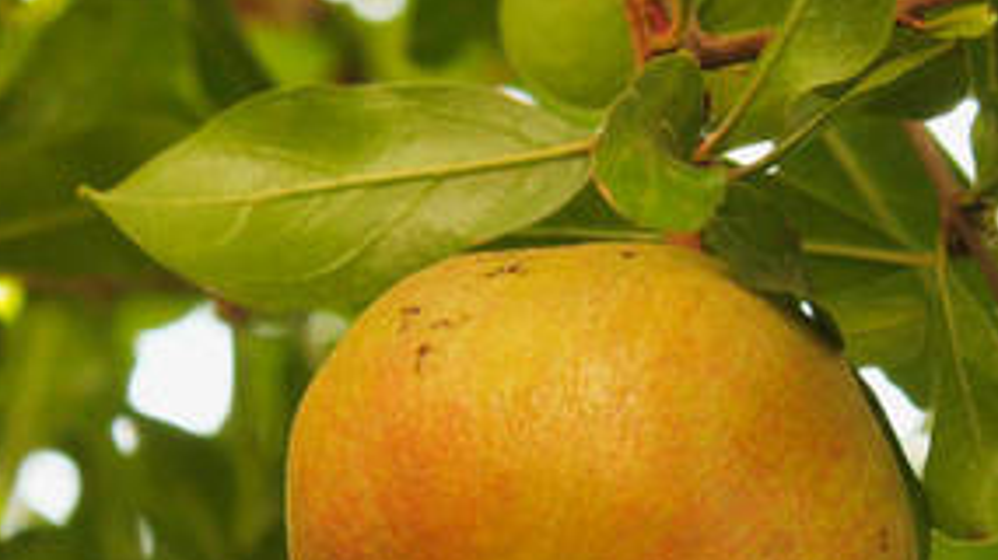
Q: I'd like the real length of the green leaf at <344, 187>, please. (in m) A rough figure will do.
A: Approximately 0.06 m.
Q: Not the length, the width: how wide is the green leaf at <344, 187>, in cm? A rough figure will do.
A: Something like 3 cm.
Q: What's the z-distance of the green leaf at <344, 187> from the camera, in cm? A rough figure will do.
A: 45 cm from the camera.
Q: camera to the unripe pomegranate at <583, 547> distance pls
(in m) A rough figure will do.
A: About 0.43 m.
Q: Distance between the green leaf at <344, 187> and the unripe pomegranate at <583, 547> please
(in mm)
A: ~58 mm
